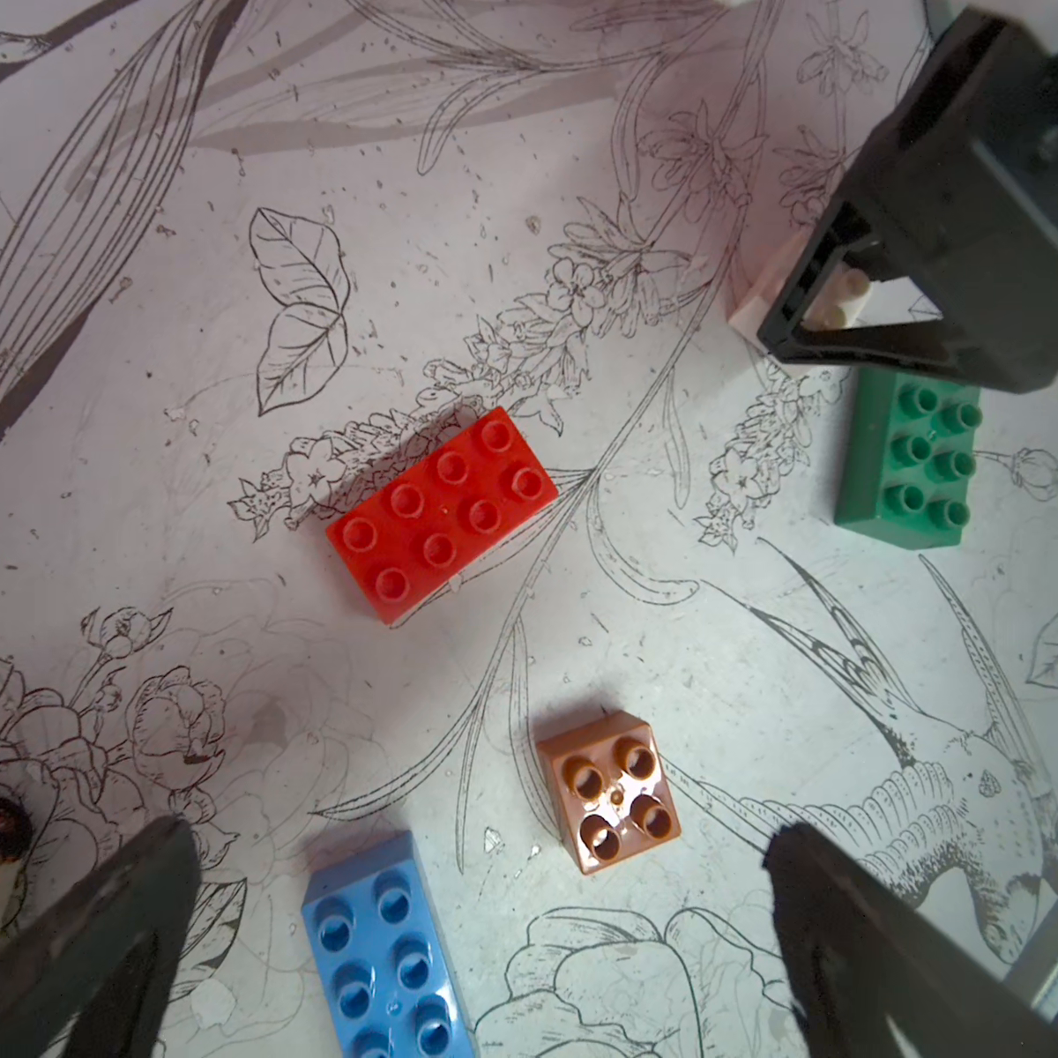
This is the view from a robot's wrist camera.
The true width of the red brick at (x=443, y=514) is 0.032 m.
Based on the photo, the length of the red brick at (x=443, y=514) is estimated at 0.063 m.
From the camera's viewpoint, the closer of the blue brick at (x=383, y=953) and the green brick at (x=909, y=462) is the blue brick.
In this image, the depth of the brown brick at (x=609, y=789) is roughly 0.169 m.
